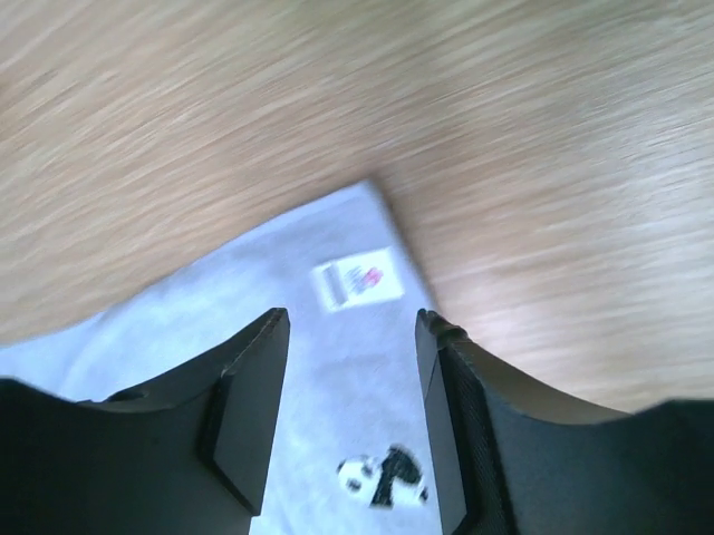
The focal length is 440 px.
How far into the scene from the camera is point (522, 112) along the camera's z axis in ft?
0.680

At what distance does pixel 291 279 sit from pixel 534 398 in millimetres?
216

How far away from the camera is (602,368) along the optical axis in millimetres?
227

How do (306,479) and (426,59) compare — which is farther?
(306,479)

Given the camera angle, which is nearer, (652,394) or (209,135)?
(652,394)

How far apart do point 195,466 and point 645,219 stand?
215 mm

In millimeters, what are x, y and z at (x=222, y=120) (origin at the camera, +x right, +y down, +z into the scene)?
(-83, -89, 264)

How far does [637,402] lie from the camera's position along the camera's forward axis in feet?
0.740

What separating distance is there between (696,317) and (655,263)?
0.032 metres

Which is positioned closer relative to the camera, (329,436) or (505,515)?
(505,515)

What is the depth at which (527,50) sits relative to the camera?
20.0 centimetres

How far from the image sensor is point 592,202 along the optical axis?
0.680 feet

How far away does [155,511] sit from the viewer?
6.1cm

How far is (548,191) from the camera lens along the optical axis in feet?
0.698

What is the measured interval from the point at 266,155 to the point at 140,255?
0.436 feet

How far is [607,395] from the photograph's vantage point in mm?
230

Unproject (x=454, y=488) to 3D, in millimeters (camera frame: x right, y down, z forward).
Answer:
(21, 48, 94)
